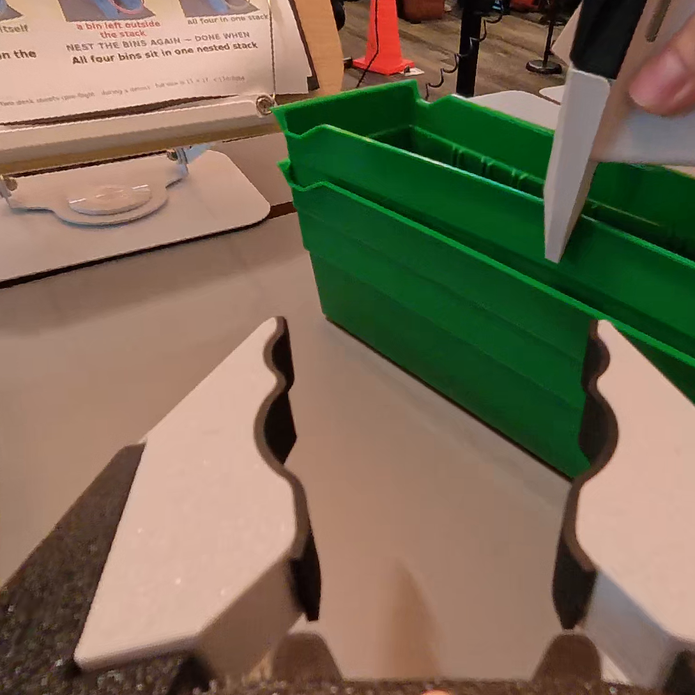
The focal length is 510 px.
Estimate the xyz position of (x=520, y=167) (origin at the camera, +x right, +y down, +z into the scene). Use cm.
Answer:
(9.8, -9.9, 27.5)

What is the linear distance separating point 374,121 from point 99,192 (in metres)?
0.277

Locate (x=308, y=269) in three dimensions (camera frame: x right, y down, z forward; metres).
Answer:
(-0.024, -0.059, 0.408)

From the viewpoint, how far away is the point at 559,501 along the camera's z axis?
239mm

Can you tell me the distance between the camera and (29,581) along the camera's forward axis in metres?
0.074

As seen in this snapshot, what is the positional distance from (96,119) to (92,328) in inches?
4.89

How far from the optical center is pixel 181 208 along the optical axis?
1.572 feet

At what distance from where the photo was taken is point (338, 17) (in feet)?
7.387

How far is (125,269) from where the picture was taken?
41.8 centimetres

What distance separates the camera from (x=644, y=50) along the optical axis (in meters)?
0.144

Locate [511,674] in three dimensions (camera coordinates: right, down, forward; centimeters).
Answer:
(6.5, 12.8, 18.6)

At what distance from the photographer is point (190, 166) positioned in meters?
0.542

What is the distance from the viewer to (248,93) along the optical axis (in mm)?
365

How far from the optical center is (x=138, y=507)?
0.084 meters
